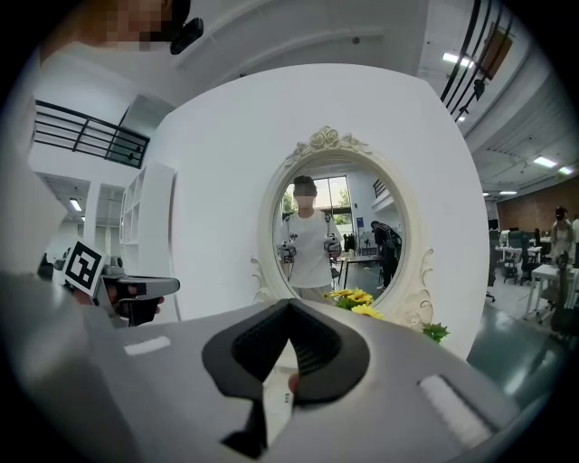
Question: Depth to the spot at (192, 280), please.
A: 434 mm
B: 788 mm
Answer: B

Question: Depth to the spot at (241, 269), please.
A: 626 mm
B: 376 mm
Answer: A

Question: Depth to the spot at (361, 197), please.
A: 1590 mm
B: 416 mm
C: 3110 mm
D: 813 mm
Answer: B

